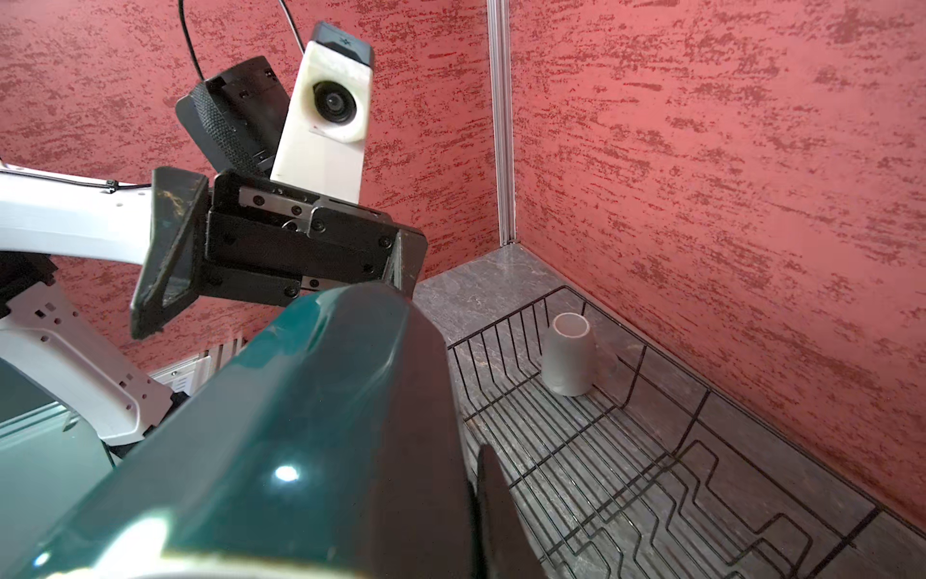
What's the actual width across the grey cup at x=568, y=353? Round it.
~8 cm
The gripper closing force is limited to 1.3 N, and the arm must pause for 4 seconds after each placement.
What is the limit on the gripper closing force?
1.3 N
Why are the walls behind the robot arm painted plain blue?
The walls are not plain blue; they are a mottled pinkish red.
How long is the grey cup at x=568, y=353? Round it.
~12 cm
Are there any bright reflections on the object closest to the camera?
Yes, bright highlights are visible on its glossy surface.
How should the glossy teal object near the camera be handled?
Grip it gently but securely, as it may slip.
